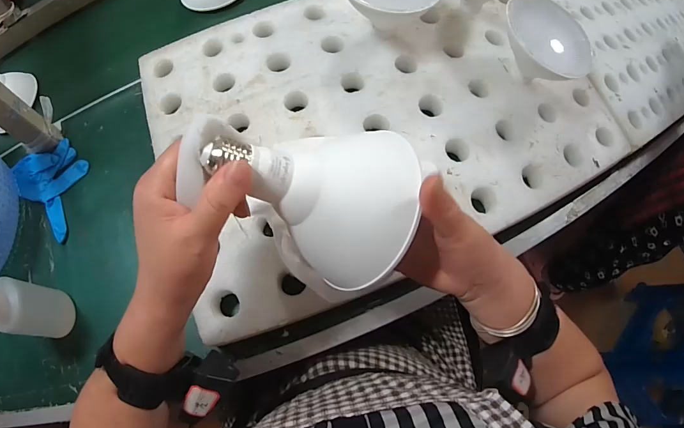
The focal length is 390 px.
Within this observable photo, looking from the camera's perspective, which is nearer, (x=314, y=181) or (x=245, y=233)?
(x=314, y=181)

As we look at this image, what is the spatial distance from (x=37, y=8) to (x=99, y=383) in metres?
0.648

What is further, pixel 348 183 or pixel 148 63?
pixel 148 63

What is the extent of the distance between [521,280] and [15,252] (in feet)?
1.958

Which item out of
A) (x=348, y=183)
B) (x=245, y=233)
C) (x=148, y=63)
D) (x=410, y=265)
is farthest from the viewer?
(x=148, y=63)

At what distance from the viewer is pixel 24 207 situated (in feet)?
1.372

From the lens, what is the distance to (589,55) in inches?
14.25

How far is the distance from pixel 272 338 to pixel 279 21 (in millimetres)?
382

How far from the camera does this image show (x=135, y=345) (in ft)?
0.766

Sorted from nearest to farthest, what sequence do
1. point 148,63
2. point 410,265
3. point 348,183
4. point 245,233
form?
1. point 348,183
2. point 410,265
3. point 245,233
4. point 148,63

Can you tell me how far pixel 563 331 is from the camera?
11.44 inches

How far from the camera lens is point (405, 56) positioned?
44.3 cm

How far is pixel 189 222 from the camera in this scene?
21.0 centimetres

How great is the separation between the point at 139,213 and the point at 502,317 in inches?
10.59

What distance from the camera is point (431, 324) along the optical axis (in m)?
0.561

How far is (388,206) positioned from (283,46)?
30.4 cm

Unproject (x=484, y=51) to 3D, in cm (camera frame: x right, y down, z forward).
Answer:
(18.6, -19.9, 44.4)

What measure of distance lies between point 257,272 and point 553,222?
34.4 cm

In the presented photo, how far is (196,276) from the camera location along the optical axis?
226 millimetres

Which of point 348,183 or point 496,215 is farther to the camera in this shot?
point 496,215

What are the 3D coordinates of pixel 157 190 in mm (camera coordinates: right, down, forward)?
(-110, -13, 216)

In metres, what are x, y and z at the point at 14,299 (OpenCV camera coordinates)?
(-0.319, 0.096, 0.283)

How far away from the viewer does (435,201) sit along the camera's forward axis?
0.710 ft
